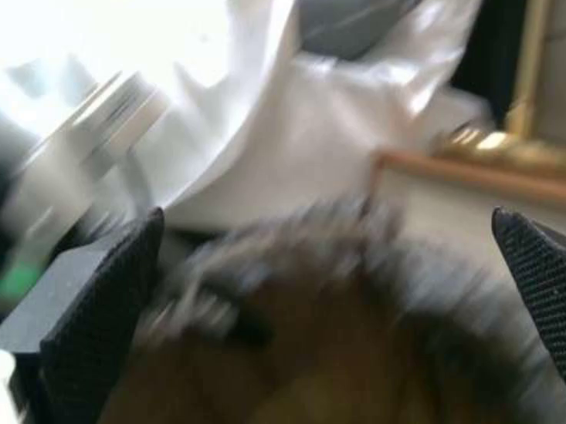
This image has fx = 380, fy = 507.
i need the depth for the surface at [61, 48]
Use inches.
14.4 in.

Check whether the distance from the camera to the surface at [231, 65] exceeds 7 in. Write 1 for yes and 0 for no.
1

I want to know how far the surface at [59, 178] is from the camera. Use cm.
17.7 cm.

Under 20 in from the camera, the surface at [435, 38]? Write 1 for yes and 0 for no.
0

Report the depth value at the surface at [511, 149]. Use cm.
40.7 cm.

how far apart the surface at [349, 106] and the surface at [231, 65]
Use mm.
213 mm.

